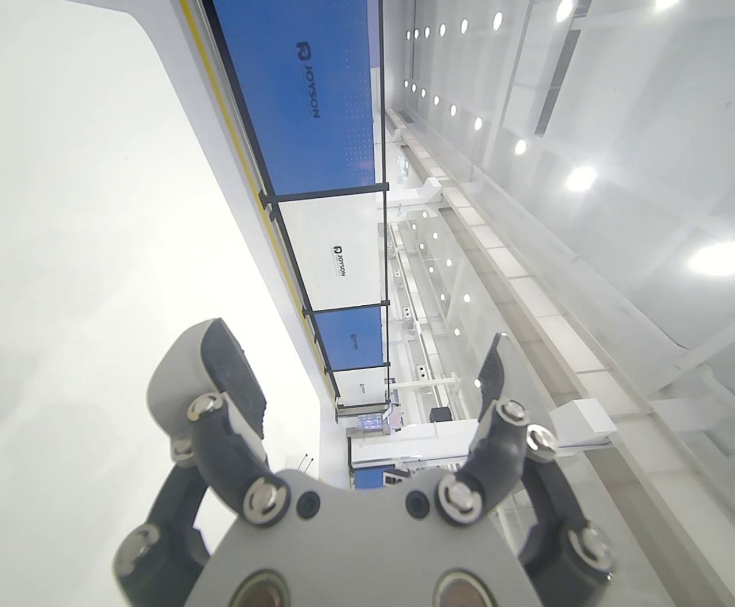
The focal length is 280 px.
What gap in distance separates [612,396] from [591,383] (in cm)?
21.1

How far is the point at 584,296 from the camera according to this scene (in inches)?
114.25

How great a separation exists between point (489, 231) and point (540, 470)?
495.8cm

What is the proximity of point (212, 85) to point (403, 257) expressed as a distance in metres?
5.213

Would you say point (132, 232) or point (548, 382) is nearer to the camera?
point (132, 232)

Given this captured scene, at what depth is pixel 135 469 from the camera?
0.223 m

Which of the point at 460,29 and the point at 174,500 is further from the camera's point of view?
the point at 460,29

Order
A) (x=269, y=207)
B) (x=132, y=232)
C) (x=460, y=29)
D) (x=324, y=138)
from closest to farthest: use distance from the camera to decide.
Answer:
(x=132, y=232)
(x=324, y=138)
(x=269, y=207)
(x=460, y=29)

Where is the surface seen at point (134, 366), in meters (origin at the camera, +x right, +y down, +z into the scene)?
(-0.203, 0.044, 0.231)

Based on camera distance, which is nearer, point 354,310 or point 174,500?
point 174,500

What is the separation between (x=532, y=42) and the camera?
2.891 m

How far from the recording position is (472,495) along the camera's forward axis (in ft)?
0.199

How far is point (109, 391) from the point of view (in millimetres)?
207

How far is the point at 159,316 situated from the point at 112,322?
0.052 meters

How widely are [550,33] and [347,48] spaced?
296.1 cm

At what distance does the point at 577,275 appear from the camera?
9.699 ft

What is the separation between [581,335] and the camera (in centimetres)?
300.1

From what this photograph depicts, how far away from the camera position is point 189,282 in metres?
0.316

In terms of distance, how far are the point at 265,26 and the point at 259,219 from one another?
3.350 feet

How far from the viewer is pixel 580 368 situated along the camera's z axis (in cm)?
286.5

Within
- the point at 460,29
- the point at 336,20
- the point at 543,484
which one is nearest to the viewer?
the point at 543,484

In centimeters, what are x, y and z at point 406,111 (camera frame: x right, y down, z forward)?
(120.5, -536.9, 676.5)

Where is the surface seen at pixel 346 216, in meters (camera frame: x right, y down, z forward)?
(-0.104, -0.754, 1.965)
